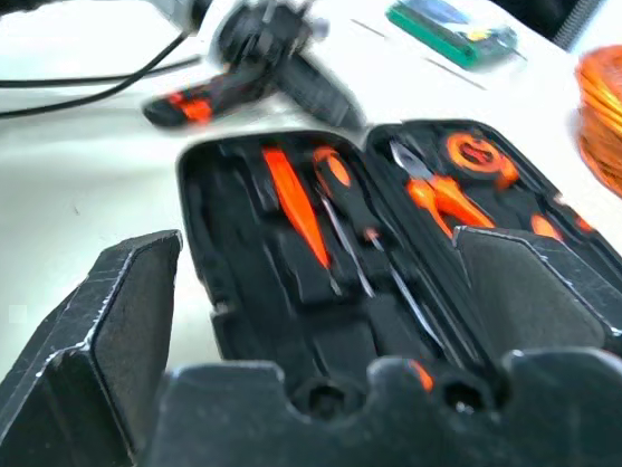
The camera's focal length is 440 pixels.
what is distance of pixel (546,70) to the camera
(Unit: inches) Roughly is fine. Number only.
23
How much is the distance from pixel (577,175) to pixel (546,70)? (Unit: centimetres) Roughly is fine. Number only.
23
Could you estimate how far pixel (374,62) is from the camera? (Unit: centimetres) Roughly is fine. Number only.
51
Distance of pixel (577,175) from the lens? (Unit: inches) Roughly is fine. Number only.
17
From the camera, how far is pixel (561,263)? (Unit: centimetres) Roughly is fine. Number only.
7
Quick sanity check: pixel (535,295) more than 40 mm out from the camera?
yes
